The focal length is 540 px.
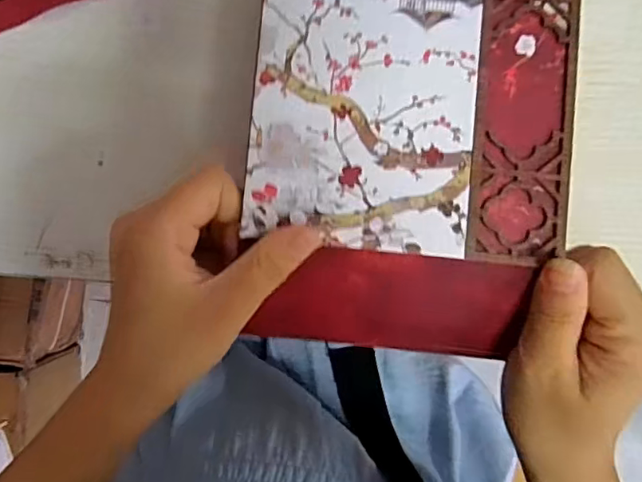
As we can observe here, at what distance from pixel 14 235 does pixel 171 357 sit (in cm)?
12.6

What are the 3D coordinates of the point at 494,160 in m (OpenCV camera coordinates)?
(0.068, -0.033, 0.233)

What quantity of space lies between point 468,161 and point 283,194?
76mm

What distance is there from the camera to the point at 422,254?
228mm

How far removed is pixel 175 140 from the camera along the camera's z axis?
280mm

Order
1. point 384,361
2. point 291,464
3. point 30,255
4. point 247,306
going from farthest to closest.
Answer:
point 384,361 > point 291,464 > point 30,255 > point 247,306

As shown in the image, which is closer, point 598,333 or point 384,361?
point 598,333

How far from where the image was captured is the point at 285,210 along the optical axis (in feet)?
0.73

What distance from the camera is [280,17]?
8.80 inches

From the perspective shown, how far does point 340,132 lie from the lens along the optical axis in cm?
22.5

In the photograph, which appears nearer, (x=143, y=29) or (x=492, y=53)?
(x=492, y=53)

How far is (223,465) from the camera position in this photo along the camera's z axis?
352 millimetres

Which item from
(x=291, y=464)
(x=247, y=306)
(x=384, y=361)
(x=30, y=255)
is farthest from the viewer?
(x=384, y=361)

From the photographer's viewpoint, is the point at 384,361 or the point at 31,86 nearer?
the point at 31,86

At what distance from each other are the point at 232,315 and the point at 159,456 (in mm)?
205

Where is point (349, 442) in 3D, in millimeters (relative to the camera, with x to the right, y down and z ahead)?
(16, 135, 374)

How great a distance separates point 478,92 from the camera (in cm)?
23.4

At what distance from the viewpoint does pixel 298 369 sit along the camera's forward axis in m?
0.42

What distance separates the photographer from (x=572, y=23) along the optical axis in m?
0.24

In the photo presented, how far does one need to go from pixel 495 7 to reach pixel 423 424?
28.9 cm

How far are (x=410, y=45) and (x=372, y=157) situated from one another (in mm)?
50

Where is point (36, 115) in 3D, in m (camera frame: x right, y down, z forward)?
(-0.156, -0.068, 0.270)

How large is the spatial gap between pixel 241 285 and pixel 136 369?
0.187 ft
